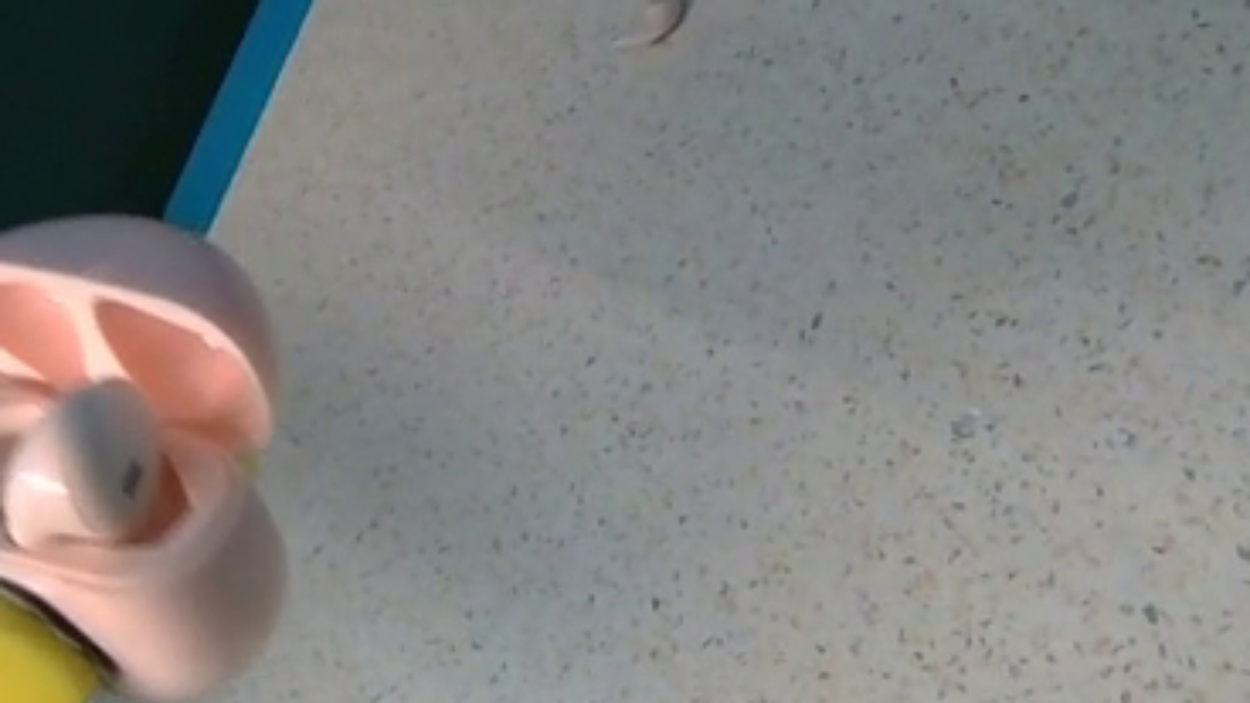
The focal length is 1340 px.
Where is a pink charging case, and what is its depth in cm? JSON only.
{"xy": [59, 307], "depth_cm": 14.3}
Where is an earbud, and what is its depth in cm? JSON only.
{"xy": [83, 477], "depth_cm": 12.7}
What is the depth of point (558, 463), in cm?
48.4
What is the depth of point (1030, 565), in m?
0.353
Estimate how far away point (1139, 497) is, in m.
0.339
